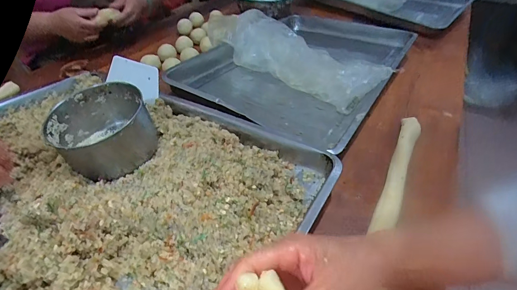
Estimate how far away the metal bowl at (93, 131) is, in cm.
46.7
